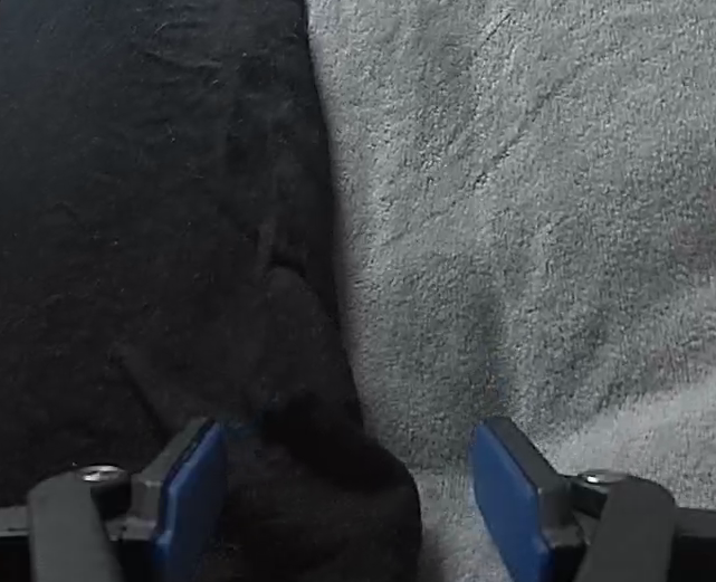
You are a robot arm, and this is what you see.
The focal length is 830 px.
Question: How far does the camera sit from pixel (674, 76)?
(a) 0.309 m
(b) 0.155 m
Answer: (b)

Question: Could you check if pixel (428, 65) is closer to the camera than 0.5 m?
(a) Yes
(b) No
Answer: (a)

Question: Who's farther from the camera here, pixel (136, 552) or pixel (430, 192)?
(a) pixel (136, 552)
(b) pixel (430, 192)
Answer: (b)

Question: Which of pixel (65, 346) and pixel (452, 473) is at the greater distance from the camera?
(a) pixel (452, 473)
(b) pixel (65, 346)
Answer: (b)

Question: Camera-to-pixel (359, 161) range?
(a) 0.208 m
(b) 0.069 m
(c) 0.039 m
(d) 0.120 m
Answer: (a)

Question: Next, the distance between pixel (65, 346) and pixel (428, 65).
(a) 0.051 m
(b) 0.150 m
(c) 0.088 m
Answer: (b)

